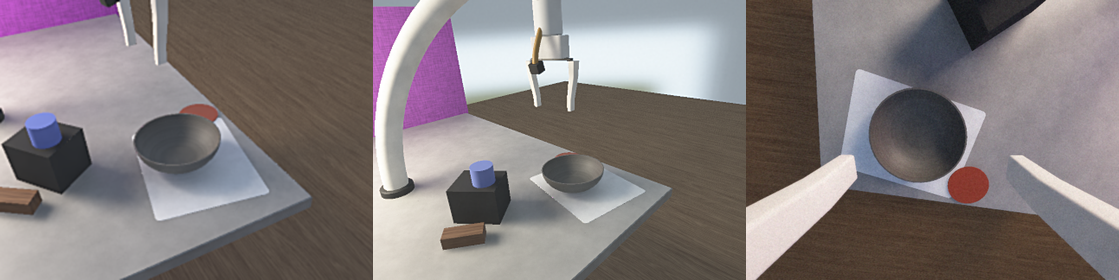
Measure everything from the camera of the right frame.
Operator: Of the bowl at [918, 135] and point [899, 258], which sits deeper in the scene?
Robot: point [899, 258]
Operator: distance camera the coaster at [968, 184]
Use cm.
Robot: about 36.9 centimeters
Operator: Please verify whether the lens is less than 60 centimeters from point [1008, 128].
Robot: yes
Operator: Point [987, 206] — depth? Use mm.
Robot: about 391 millimeters
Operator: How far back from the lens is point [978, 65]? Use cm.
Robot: about 30.3 centimeters
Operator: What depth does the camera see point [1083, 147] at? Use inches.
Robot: about 13.6 inches
